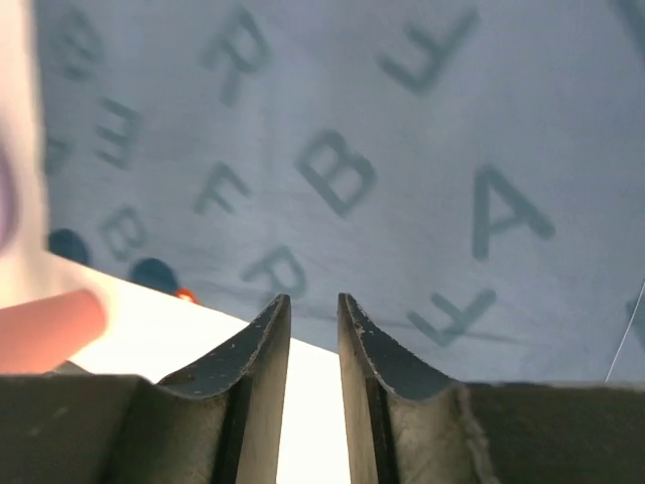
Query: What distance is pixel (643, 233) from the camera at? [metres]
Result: Pixel (643, 233) sits 0.225 metres from the camera.
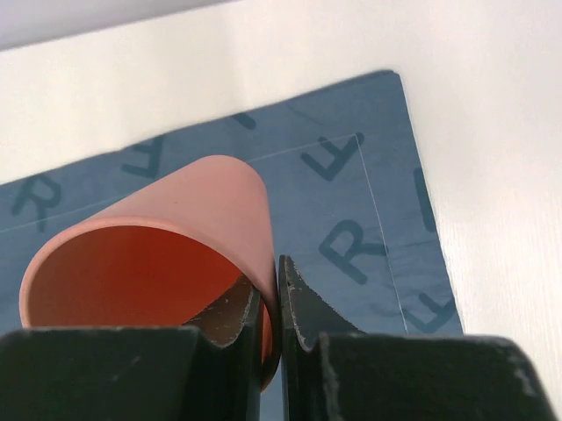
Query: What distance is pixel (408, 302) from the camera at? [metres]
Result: Pixel (408, 302) sits 0.327 metres from the camera.
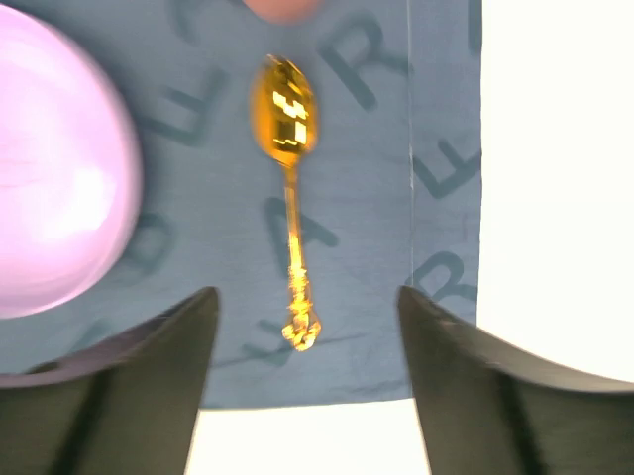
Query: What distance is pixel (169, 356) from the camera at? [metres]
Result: Pixel (169, 356) sits 0.103 metres from the camera.
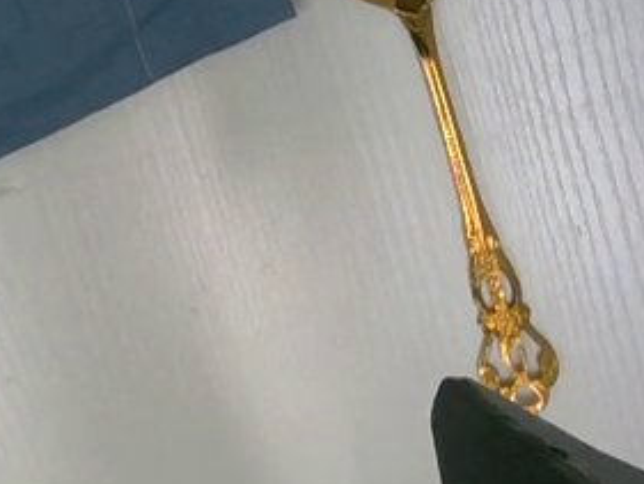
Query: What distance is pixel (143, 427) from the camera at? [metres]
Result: Pixel (143, 427) sits 0.326 metres from the camera.
